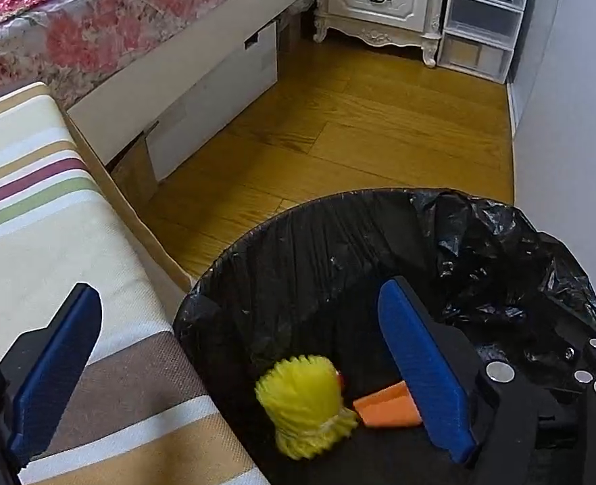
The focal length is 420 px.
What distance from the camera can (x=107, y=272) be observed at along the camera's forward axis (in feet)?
0.53

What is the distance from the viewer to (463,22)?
4.583 feet

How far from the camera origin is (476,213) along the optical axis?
28.2 cm

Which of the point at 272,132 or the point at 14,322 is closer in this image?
the point at 14,322

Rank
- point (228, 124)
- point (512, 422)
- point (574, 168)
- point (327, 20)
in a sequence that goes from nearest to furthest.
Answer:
point (512, 422)
point (574, 168)
point (228, 124)
point (327, 20)

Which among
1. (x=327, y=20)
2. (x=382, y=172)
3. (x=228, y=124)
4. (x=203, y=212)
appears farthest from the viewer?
(x=327, y=20)

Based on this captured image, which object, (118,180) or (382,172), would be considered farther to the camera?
(382,172)

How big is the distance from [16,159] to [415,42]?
1.62 m

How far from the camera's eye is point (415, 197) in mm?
302

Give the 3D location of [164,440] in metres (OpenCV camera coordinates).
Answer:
(-0.041, 0.068, 0.122)

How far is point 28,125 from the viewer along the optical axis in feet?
0.74

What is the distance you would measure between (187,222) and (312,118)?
554mm

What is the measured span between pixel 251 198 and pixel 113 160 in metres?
0.38

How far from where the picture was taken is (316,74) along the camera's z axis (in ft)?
4.80

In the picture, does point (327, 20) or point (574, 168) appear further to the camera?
point (327, 20)

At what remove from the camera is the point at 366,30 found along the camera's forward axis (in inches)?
59.81

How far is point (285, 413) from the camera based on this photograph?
24.6cm

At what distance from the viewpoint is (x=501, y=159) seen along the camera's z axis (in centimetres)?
120.1

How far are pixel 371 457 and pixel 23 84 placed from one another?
1.268 feet

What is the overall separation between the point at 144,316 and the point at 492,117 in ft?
4.93

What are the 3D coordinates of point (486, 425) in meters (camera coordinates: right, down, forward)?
(0.037, 0.036, 0.068)

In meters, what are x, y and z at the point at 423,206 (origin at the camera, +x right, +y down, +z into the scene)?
(0.094, -0.024, 0.300)

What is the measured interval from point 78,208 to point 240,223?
0.83m
